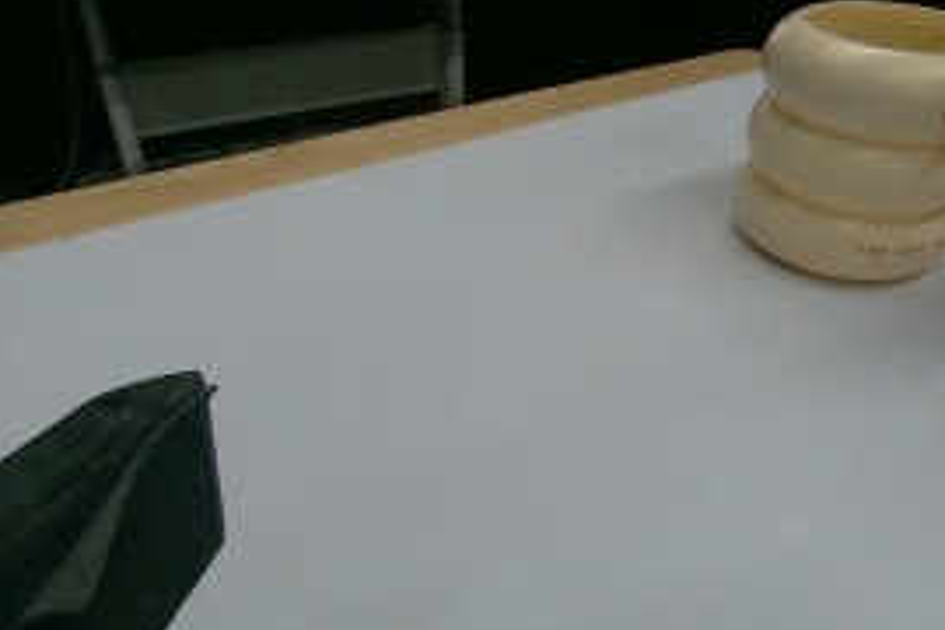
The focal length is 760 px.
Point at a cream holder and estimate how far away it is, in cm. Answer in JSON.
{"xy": [894, 75], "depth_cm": 27.9}
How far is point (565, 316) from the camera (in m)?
0.314
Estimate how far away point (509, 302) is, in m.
0.321
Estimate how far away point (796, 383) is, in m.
0.284
